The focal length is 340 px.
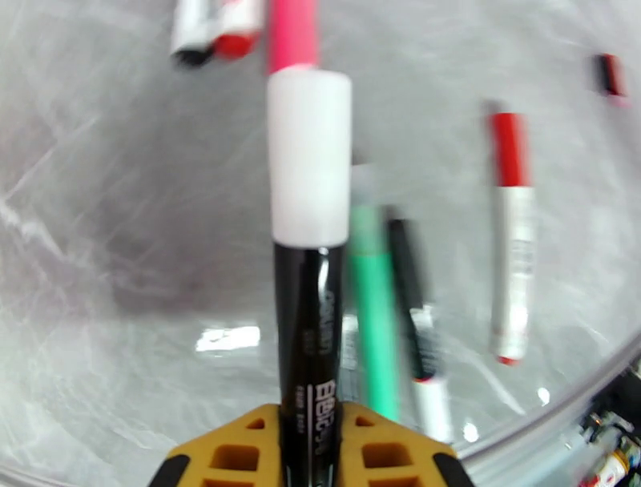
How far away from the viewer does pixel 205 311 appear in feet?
0.45

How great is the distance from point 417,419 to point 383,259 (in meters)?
0.11

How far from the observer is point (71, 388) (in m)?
0.13

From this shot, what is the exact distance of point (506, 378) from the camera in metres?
0.19

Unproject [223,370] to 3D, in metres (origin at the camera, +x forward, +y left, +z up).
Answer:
(0.144, 0.041, -0.054)

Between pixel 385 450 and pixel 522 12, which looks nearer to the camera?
pixel 385 450

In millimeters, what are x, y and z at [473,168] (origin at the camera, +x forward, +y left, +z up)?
(151, -80, 42)

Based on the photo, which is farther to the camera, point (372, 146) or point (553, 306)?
point (553, 306)

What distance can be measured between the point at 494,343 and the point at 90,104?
0.25 meters

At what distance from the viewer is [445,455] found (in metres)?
0.06

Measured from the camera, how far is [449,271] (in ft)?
0.53

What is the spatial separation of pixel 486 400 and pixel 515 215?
130mm

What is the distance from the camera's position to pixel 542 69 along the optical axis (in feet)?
0.49

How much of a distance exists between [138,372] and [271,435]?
0.319 ft

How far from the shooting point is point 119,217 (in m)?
0.12

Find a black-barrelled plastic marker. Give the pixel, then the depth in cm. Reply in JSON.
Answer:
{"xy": [307, 321], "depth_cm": 6.5}

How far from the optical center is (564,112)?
0.16 m

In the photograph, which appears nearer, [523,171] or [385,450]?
[385,450]
